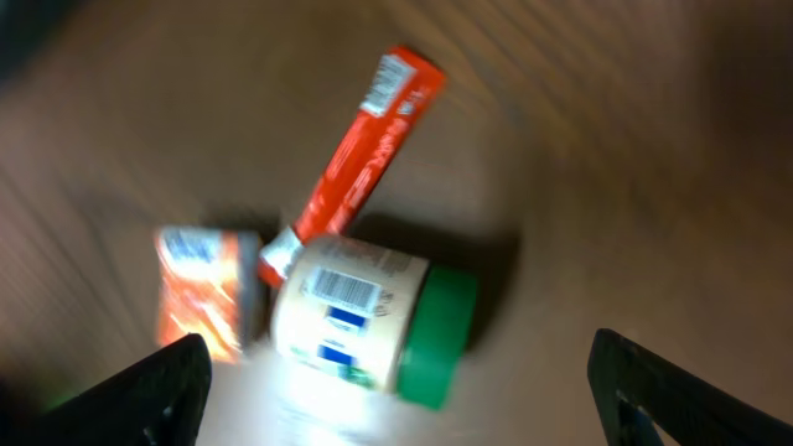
- What is the distance between the camera and the green lid at pixel (447, 299)? Round it.
- 17 cm
- How much do the fingers need to go left or right to get in line with the green lid at pixel (447, 299)? Round it.
- right by 2 cm
